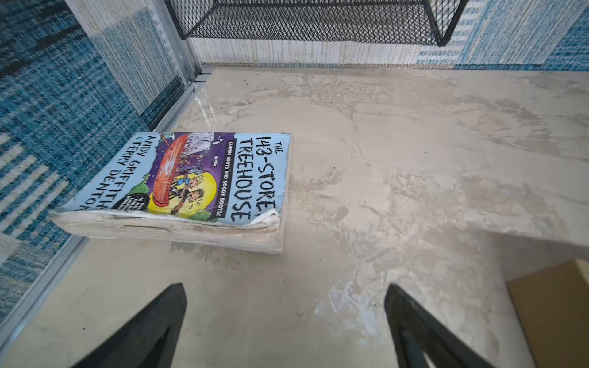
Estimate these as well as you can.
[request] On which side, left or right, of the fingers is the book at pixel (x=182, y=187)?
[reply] Left, that's it.
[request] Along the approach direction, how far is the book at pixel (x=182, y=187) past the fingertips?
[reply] 11.0 cm ahead.
